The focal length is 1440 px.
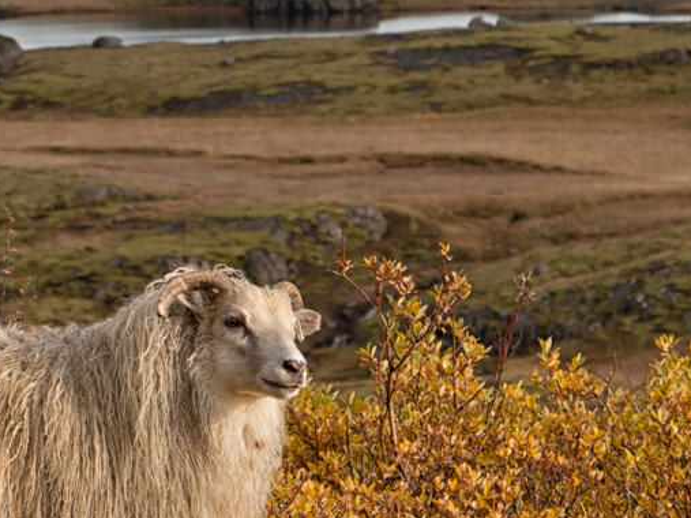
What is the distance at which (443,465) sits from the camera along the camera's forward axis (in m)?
10.4

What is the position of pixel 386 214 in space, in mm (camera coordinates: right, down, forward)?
(1085, -1197, 39159)

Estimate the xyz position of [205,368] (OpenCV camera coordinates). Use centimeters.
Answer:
(-71, 56, 729)

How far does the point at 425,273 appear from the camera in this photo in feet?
113

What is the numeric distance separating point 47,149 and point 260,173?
9.45m

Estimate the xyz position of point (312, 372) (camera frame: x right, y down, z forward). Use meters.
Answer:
(-0.57, 1.96, 24.94)

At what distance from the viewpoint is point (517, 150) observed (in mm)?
48683

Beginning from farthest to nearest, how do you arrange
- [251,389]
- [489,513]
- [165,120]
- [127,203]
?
[165,120], [127,203], [489,513], [251,389]

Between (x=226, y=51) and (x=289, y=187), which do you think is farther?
(x=226, y=51)

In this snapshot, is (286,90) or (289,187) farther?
(286,90)

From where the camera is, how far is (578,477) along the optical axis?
10.8 metres

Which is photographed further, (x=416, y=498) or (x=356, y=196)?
(x=356, y=196)

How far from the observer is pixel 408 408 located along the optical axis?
10.8 metres

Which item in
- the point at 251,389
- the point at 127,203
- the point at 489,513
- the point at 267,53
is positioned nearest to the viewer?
the point at 251,389

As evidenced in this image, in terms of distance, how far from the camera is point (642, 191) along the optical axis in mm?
42183

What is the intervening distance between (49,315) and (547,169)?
19.7 metres

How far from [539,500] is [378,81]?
53.6 m

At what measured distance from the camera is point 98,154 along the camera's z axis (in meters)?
50.0

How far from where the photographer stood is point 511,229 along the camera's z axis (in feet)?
128

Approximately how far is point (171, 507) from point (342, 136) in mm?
46223

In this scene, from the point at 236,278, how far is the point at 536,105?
5428 centimetres

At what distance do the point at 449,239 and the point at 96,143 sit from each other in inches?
715

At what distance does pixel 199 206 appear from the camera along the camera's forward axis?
40.0 m
